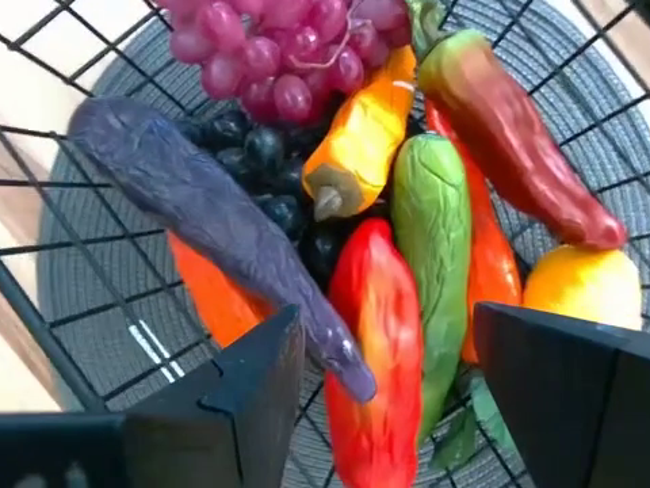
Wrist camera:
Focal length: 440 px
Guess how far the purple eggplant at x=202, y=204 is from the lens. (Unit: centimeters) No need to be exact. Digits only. 17
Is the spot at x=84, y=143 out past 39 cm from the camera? No.
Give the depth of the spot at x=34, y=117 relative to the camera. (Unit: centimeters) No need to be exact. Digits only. 27
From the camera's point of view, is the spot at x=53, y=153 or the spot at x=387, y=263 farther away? spot at x=53, y=153
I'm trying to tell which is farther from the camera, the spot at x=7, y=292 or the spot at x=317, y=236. spot at x=317, y=236
